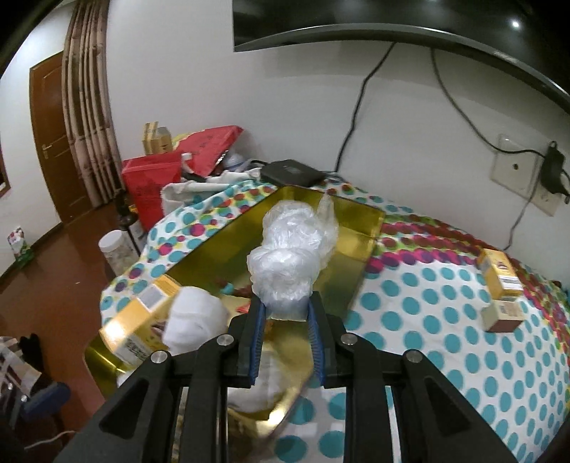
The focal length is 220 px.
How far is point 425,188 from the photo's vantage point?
339 mm

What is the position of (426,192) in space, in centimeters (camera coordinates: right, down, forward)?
(26.7, -9.3, 34.1)

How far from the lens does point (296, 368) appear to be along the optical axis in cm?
16.6

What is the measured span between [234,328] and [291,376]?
0.11m

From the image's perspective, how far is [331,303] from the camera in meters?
0.22

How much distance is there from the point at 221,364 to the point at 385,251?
0.27m

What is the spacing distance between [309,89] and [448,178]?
327 millimetres

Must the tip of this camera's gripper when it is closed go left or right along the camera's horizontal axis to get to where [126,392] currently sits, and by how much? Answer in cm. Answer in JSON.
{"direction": "left", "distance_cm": 5.1}

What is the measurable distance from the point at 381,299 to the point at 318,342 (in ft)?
0.56

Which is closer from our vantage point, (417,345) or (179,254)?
(417,345)

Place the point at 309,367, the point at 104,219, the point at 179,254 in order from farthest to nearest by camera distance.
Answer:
the point at 104,219, the point at 179,254, the point at 309,367

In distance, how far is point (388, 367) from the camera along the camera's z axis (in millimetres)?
65

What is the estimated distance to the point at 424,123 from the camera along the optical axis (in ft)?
0.92

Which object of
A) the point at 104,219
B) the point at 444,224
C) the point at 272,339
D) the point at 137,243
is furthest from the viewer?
the point at 104,219

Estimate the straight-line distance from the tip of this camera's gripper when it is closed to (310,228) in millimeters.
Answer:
47

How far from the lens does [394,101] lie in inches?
11.50

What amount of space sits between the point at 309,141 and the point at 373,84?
0.647ft

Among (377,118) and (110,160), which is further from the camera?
(110,160)

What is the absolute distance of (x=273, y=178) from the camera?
16.89 inches

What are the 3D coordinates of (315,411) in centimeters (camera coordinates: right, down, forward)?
(2.5, 13.5, 13.5)

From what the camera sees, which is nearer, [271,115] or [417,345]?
[417,345]

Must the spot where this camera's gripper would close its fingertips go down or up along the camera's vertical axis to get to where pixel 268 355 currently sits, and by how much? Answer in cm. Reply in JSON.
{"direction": "down", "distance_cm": 4.6}

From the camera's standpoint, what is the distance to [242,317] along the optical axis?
98 millimetres

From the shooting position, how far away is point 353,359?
0.07 metres

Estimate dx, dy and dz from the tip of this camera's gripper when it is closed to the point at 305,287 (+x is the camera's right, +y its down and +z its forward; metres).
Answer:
(0.010, -0.013, -0.017)

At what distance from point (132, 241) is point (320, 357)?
0.52 m

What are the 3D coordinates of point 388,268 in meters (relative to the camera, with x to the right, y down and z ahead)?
(0.132, 0.034, 0.256)
